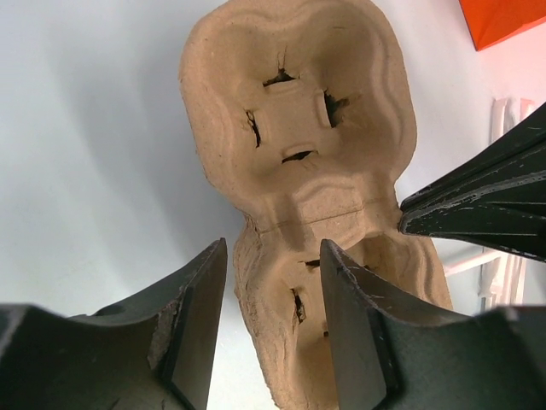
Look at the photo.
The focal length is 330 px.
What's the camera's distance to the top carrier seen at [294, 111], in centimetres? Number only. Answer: 20.1
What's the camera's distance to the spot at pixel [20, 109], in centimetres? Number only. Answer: 21.4
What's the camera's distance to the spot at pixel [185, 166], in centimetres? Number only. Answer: 25.5
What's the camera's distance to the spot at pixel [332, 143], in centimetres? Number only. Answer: 20.5
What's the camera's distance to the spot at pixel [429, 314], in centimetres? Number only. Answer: 6.8
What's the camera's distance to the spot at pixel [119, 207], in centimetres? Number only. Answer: 23.7
